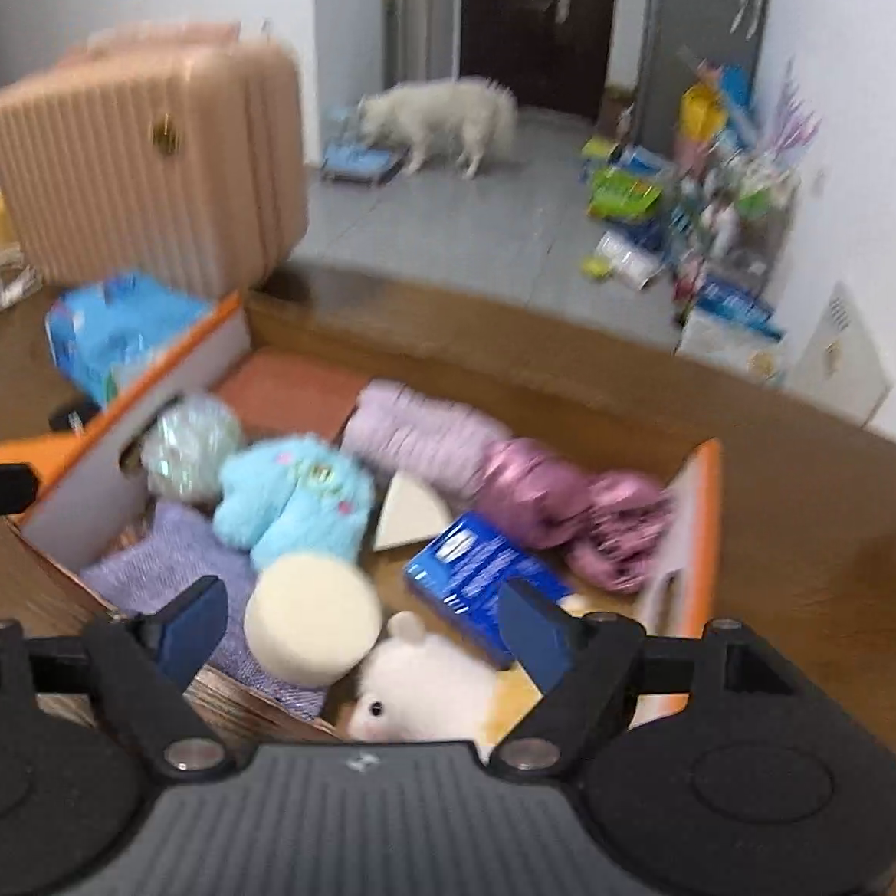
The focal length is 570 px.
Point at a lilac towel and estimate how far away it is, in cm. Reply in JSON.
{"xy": [395, 430], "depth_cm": 34.0}
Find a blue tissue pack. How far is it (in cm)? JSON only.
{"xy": [463, 569], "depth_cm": 28.8}
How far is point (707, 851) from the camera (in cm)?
3.6
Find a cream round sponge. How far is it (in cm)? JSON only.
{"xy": [314, 610], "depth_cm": 25.2}
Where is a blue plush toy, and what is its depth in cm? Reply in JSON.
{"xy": [293, 493], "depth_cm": 31.0}
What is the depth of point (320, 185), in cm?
258.7
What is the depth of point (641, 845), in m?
0.04
